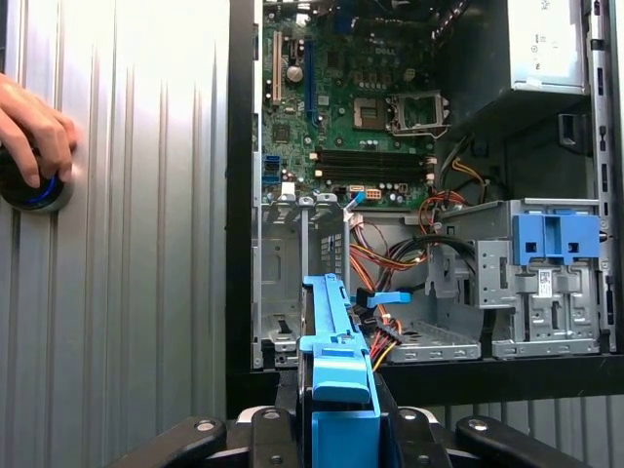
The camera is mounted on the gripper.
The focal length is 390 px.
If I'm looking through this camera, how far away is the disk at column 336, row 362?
Approximately 12.0 cm.

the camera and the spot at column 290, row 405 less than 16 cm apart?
Yep.

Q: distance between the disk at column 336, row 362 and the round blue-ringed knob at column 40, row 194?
Approximately 43.0 cm.

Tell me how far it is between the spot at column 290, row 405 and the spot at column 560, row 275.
Approximately 32.9 cm.

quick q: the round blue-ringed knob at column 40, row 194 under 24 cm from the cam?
Nope.

